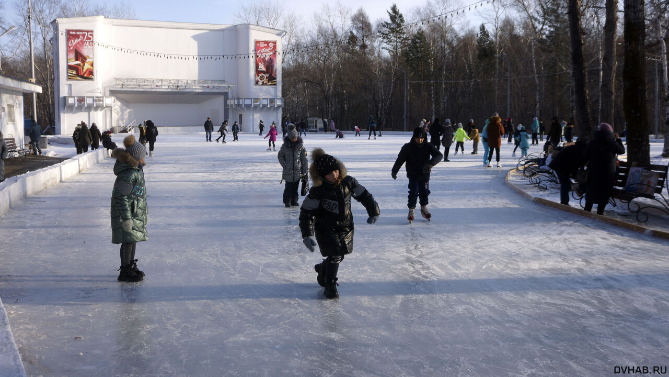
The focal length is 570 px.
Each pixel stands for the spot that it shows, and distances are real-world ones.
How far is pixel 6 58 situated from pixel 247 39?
22.8 m

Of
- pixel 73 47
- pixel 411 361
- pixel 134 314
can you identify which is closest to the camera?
pixel 411 361

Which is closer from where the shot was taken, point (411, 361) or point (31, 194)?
point (411, 361)

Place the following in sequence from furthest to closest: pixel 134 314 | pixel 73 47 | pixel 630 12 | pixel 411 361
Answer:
pixel 73 47
pixel 630 12
pixel 134 314
pixel 411 361

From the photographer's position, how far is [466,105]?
62469mm

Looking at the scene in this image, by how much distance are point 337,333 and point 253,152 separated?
20.3 m

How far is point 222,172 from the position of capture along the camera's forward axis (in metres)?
15.6

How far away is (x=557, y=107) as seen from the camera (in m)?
49.5

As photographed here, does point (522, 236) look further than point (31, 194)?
No

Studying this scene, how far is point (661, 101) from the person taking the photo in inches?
1626

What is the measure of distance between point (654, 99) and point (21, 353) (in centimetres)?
5115

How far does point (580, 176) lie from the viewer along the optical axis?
8703mm

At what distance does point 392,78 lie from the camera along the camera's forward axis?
2429 inches

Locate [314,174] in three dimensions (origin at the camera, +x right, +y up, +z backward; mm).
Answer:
(-158, 108, -4496)

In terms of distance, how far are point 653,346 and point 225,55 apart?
197ft

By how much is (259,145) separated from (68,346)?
2730 cm

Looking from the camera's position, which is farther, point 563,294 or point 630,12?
point 630,12

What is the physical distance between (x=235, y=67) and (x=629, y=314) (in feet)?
201

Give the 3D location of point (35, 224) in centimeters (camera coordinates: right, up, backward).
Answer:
(-422, -50, -809)

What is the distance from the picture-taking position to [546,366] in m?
3.43

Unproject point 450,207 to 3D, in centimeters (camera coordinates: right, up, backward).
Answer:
(199, -33, -980)

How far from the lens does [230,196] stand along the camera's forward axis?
11.1 meters

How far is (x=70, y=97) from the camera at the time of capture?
54625 millimetres
